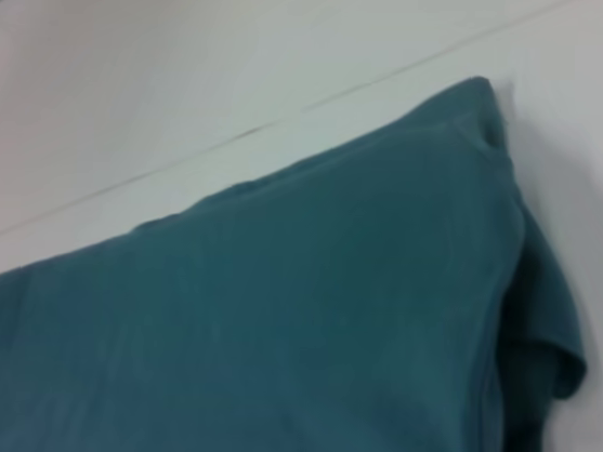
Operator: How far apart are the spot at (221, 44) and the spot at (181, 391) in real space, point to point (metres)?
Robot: Approximately 0.325 metres.
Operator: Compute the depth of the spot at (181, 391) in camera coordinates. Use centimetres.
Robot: Roughly 32.4 centimetres.
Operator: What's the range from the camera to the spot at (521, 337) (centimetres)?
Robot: 24.2 centimetres.
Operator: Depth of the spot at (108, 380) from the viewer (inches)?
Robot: Somewhere near 14.4 inches.
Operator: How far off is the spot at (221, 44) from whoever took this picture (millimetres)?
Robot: Roughly 551 millimetres.
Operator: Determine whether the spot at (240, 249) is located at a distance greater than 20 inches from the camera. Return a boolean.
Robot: False
